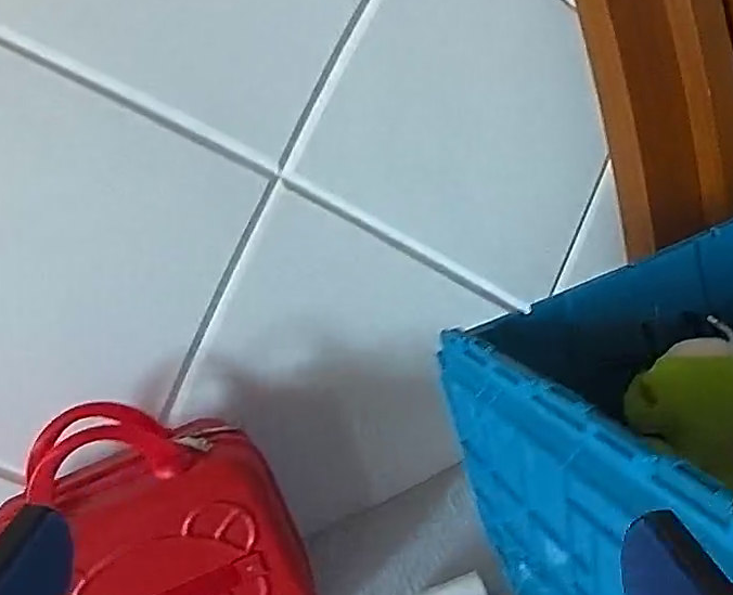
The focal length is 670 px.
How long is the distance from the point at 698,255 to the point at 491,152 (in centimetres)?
31.4

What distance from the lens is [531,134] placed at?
0.844 metres

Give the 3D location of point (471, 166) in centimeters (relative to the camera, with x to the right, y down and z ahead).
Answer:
(13.0, -16.3, 81.4)

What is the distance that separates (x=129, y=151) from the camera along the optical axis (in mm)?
641

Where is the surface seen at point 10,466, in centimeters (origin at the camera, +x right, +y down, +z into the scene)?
(-38.9, 18.3, 64.0)

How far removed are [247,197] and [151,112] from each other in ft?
0.457

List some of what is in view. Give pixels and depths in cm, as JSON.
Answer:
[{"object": "white panelled wall", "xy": [20, 76], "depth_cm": 57.8}, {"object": "red toy case", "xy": [171, 564], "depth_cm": 55.1}, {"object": "green frog plush", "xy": [697, 401], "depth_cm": 49.4}, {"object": "blue crate", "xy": [573, 509], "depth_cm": 36.5}]

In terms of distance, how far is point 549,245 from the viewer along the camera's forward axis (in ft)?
2.917

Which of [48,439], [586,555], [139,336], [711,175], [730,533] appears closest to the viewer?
[730,533]

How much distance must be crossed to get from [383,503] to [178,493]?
356 millimetres

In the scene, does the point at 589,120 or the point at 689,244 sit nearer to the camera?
the point at 689,244

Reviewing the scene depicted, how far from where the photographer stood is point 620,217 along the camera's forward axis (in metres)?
0.938

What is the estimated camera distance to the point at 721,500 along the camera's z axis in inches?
10.00

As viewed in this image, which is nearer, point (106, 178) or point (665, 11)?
point (106, 178)

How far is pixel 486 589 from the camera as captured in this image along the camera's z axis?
640mm

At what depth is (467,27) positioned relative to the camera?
2.553 feet

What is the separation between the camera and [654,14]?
2.494 ft

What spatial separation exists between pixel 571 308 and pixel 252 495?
0.326m
